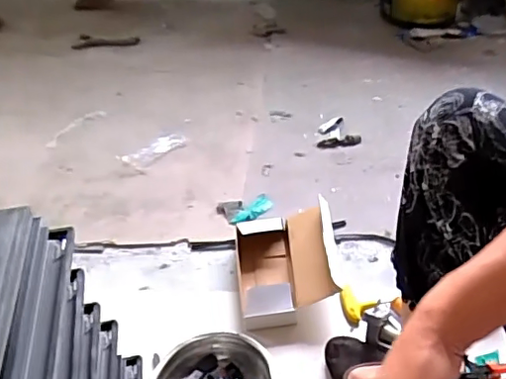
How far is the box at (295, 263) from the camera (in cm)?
103.6
